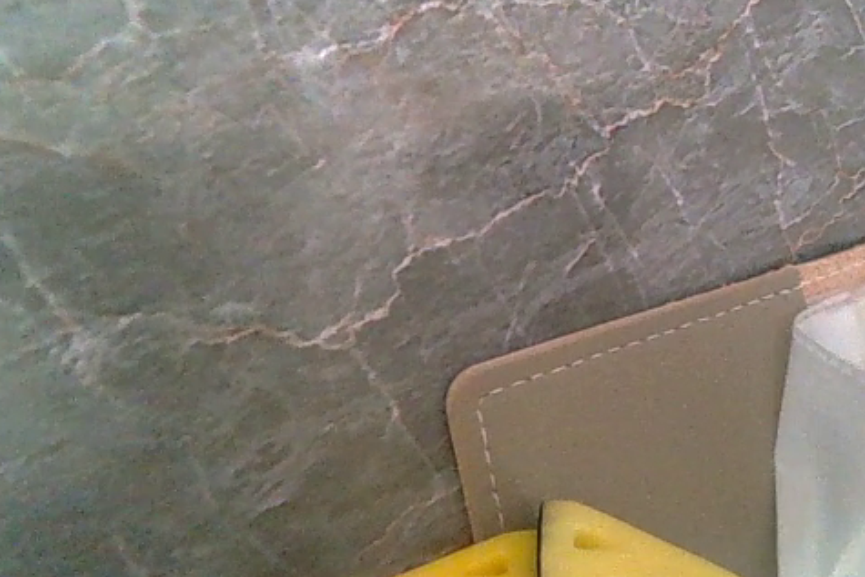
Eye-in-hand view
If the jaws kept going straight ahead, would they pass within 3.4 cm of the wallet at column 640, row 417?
Yes.
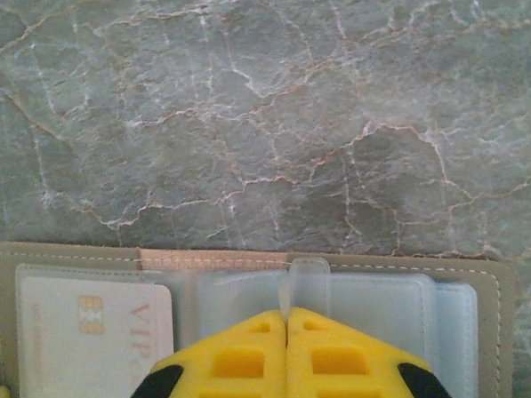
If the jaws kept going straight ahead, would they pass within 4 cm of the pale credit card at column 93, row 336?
No.
